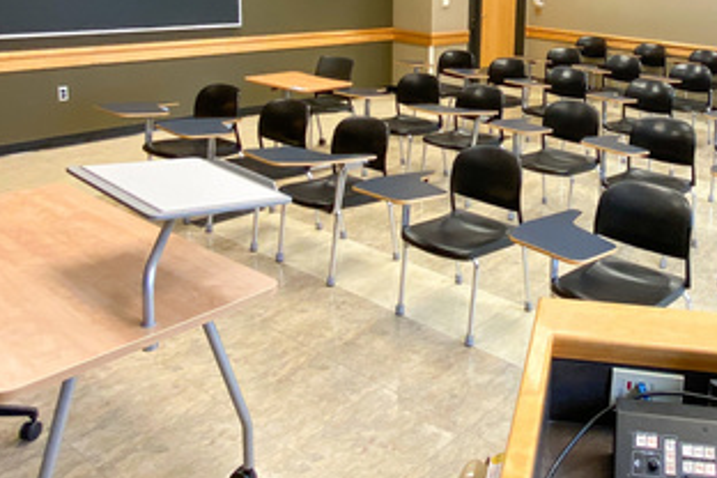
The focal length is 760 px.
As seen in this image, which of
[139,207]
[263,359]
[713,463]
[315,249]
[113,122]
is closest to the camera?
[713,463]

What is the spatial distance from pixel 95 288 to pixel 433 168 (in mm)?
4106

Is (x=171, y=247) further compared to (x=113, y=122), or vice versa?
(x=113, y=122)

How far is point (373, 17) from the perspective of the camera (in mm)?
9112

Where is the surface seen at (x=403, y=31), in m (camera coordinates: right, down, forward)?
(0.57, -2.55, 9.18)

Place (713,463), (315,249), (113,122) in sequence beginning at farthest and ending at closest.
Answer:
(113,122) → (315,249) → (713,463)

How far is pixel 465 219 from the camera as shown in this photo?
380cm

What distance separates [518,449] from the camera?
113 cm

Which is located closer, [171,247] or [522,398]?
[522,398]

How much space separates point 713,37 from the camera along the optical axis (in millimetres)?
8200

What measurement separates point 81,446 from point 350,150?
2.09 metres

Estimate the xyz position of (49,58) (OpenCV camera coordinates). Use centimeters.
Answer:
(-240, -153, 694)

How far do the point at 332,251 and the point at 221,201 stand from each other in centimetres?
233

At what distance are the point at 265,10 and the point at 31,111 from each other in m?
2.39

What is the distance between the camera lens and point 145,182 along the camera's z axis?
229 cm

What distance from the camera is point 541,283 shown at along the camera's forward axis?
13.4 feet

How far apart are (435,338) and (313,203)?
3.50ft

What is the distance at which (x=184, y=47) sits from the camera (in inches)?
301

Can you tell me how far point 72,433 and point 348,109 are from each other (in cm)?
397

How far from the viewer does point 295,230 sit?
16.8 feet

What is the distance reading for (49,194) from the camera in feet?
11.1

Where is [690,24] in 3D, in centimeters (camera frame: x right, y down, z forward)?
(402, -262, 838)
